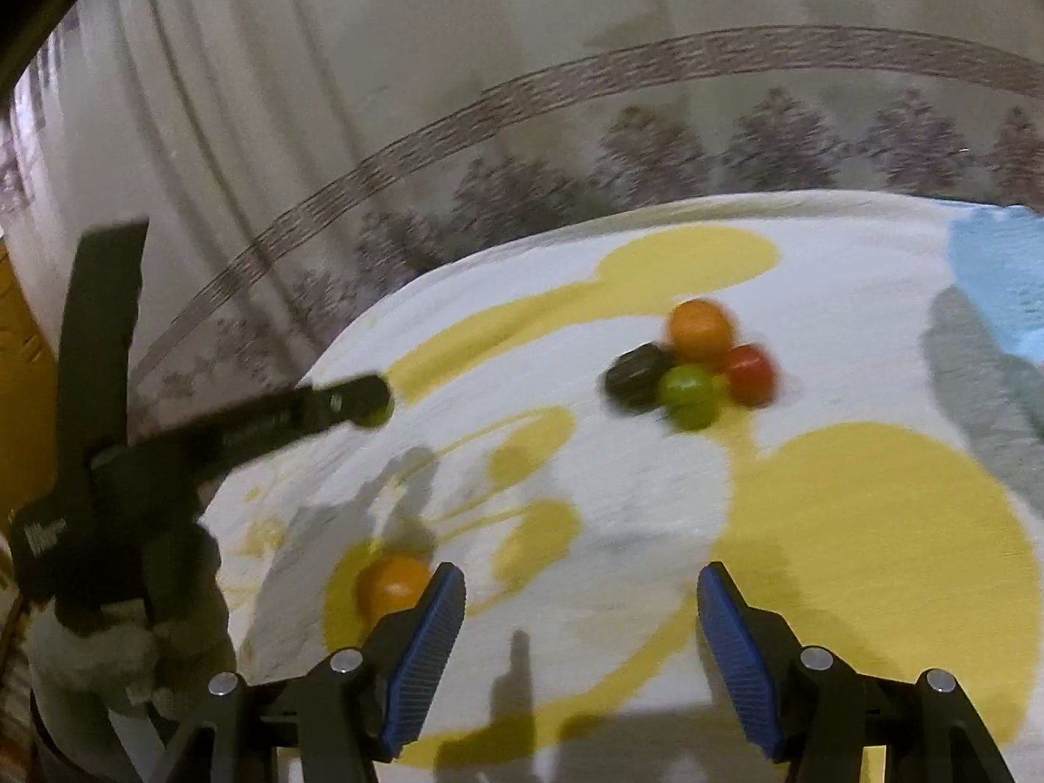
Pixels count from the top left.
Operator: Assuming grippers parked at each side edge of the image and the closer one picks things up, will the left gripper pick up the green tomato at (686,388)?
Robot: No.
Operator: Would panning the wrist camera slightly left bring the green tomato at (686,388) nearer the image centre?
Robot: No.
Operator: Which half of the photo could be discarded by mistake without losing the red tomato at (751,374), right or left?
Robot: Left.
